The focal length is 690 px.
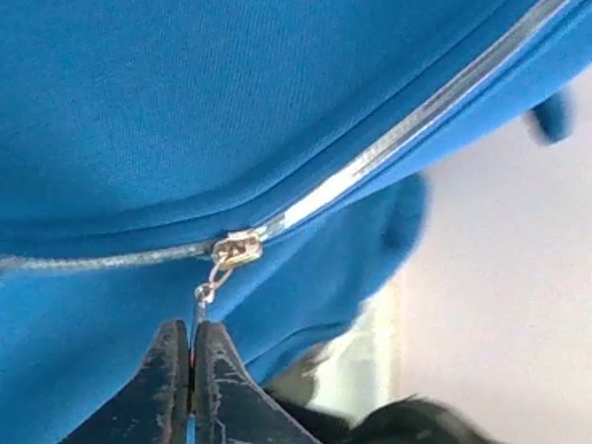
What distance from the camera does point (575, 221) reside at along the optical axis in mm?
636

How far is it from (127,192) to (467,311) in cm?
59.6

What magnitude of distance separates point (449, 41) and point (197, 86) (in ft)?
0.227

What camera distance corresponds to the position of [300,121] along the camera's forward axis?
0.181 metres

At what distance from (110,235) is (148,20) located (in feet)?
0.174

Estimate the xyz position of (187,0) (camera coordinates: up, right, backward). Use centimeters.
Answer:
(5.3, -2.7, -16.6)

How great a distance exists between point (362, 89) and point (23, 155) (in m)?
0.088

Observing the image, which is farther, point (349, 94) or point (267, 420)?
point (349, 94)

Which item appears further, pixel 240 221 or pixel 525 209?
pixel 525 209

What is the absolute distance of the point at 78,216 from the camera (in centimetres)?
16.6

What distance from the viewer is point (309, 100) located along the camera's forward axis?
181mm

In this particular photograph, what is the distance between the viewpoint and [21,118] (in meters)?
0.155

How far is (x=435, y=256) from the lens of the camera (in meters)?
0.704

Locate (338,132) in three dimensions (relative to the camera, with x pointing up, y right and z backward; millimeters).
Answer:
(23, 10, -185)

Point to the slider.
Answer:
[234,250]

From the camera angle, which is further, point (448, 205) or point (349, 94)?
point (448, 205)

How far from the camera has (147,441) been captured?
8.1 centimetres

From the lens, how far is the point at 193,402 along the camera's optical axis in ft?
0.338
